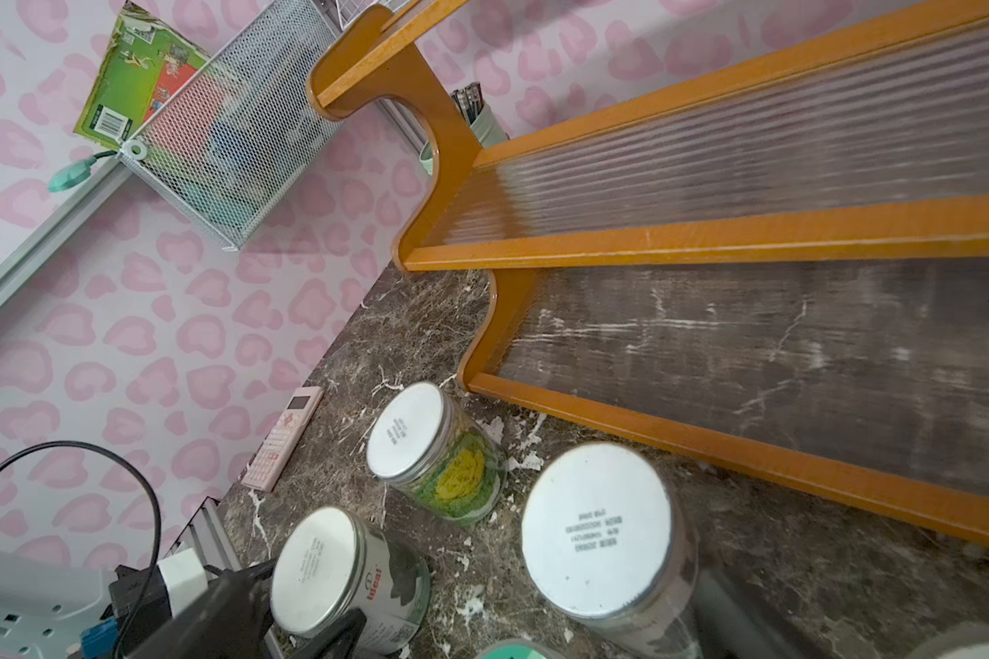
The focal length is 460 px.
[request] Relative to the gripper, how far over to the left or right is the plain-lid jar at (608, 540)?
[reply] The TCP must translate sideways to align with the plain-lid jar at (608, 540), by 2.7 in right.
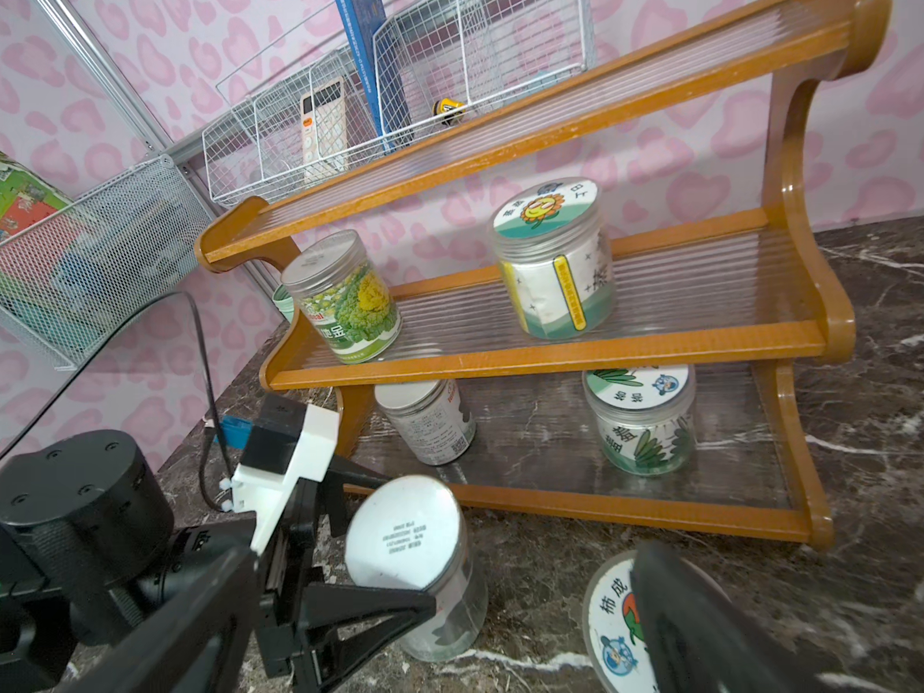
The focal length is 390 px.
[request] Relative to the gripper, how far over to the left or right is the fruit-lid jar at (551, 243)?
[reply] The TCP must translate sideways to align with the fruit-lid jar at (551, 243), by 2.8 in right.
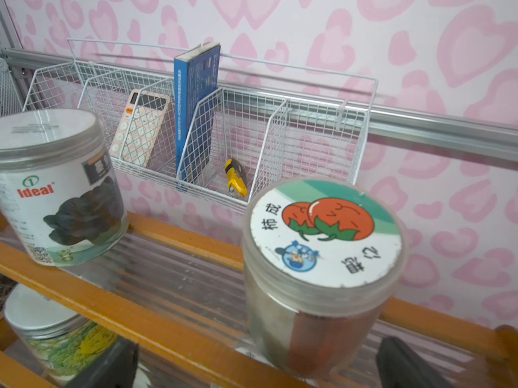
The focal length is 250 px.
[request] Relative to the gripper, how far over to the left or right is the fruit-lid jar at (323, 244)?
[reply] The TCP must translate sideways to align with the fruit-lid jar at (323, 244), by 1.3 in right.
